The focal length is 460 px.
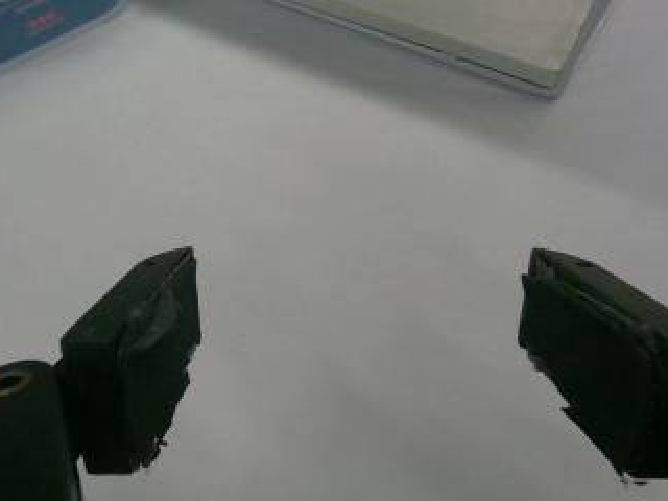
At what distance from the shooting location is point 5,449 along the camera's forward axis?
0.051 metres

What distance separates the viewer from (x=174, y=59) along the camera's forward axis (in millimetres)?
266

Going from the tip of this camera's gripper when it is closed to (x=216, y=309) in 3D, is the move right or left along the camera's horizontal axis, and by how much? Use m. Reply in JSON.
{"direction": "left", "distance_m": 0.053}

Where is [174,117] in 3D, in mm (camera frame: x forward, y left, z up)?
(241, 86, 71)

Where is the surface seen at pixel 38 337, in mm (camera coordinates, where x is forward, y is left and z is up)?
(180, 120, -35)

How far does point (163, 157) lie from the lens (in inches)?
8.93

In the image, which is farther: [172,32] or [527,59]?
[172,32]

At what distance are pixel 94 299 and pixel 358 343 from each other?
11.1cm

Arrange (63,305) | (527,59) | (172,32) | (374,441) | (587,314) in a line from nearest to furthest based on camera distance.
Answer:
(587,314) → (374,441) → (63,305) → (527,59) → (172,32)

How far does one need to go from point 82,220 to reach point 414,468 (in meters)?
0.178

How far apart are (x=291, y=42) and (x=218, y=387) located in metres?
0.200

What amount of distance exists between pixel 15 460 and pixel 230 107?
0.218m

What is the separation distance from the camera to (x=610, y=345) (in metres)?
0.073

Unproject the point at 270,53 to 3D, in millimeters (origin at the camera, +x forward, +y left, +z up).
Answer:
(263, 37, 115)

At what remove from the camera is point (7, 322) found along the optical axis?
183 millimetres

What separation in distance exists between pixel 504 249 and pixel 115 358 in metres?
0.165

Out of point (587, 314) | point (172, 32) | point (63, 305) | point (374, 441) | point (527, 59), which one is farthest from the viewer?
point (172, 32)

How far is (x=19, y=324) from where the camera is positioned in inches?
7.19

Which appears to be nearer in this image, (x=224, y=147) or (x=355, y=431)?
(x=355, y=431)

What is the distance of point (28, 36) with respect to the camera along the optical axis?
26.0cm

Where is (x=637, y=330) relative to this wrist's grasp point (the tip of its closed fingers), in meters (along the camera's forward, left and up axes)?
(-0.043, -0.040, -0.006)

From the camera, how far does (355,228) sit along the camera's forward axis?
0.656 feet

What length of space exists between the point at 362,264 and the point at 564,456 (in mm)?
98

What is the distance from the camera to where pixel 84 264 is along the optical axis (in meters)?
0.197

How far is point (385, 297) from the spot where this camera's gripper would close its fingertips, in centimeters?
7.3

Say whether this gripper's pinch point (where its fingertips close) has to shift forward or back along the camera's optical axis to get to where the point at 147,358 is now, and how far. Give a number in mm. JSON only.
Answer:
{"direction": "back", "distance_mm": 41}
